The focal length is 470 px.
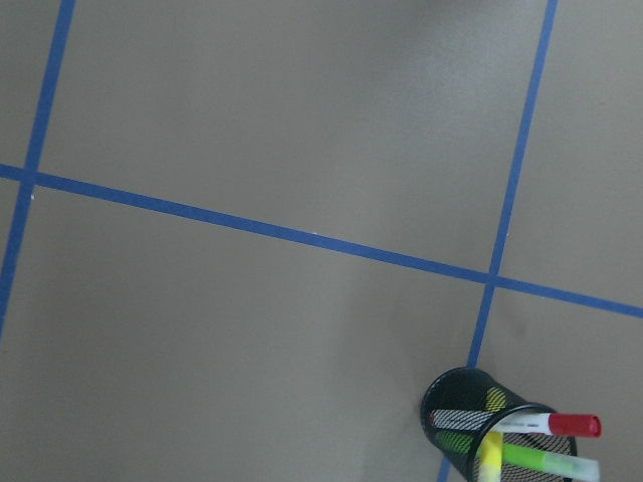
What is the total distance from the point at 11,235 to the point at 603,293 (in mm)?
528

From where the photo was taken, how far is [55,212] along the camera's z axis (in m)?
0.363

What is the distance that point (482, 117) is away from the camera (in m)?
0.423

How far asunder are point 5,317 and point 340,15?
0.363m

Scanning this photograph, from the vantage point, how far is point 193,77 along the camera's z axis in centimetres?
37.5

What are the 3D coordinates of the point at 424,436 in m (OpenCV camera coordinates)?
(0.096, 0.180, 0.432)

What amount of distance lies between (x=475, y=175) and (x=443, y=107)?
0.067 metres

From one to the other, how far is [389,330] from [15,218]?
1.044ft

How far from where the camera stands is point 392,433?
0.426 metres

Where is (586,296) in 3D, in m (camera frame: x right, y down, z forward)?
(0.258, 0.053, 0.454)

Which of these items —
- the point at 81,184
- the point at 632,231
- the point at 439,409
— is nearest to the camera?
the point at 81,184

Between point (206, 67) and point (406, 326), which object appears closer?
point (206, 67)

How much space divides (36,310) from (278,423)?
217 mm

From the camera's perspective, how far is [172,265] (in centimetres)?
38.1

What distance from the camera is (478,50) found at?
1.371 feet

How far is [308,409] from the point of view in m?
0.410

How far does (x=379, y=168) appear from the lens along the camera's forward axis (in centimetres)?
40.8

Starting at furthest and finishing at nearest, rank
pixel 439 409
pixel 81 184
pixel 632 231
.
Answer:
1. pixel 632 231
2. pixel 439 409
3. pixel 81 184

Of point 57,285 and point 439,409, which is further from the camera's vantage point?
point 439,409

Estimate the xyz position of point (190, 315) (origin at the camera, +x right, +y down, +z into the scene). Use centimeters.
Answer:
(-10.8, 6.0, 38.6)

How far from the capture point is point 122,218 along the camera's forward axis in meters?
0.372

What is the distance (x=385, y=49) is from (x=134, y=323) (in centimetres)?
31.2

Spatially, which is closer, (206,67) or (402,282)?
(206,67)
